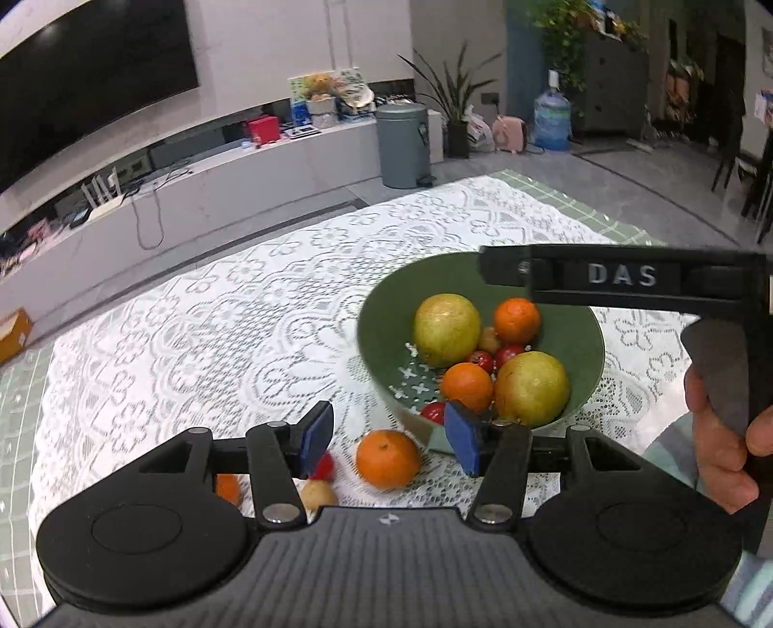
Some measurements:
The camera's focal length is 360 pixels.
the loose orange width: 5.0 cm
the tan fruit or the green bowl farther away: the green bowl
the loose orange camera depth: 24.5 cm
